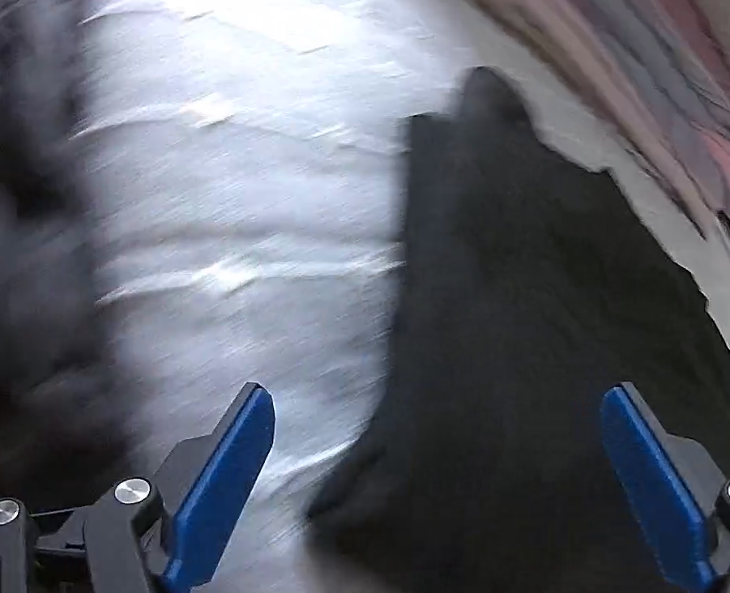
Query: Please report the distance between the lens and pixel <333, 386>. Round it. Tell me briefly.
Result: From the viewpoint of this photo, pixel <333, 386> is 0.19 metres away.
Query: How far into the scene is pixel <181, 244>, counting from the camera? Round it. Tell me briefly.
Result: Pixel <181, 244> has a depth from the camera of 0.18 metres.
Query: Estimate how far pixel <187, 548> lies from pixel <125, 44> in the physical scene. Round it. Tell me briefly.
Result: In the real scene, pixel <125, 44> and pixel <187, 548> are separated by 0.21 metres, point to point.
Query: In terms of distance from the camera, by what margin does pixel <665, 164> exceed pixel <375, 583>? Round it. Tell me briefly.
Result: Pixel <665, 164> is farther from the camera than pixel <375, 583> by 0.55 metres.
Query: From where the camera is, is pixel <187, 548> the more distant one compared to pixel <125, 44>? Reply YES or NO.
Result: NO
Query: Can you tell how far pixel <61, 54> is from the camera? Round it. Tell me briefly.
Result: Pixel <61, 54> sits 0.15 metres from the camera.
